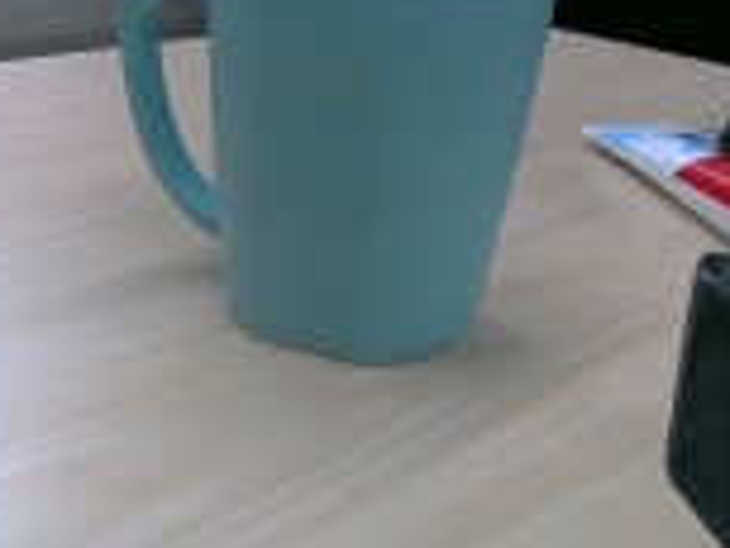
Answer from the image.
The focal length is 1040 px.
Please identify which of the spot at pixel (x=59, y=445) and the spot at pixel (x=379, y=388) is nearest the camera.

the spot at pixel (x=59, y=445)

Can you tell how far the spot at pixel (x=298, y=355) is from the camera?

approximately 276 mm

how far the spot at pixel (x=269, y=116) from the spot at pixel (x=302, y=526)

approximately 96 mm

